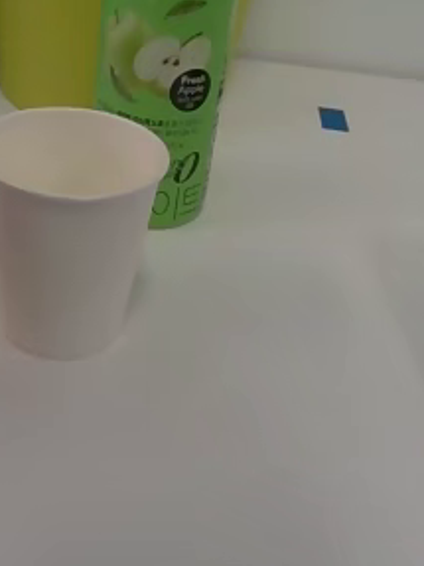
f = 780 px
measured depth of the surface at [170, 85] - 0.345 m
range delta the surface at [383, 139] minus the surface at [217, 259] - 0.145 m
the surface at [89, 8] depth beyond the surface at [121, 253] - 0.136 m
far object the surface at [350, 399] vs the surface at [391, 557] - the surface at [350, 399]
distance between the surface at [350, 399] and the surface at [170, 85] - 0.156 m
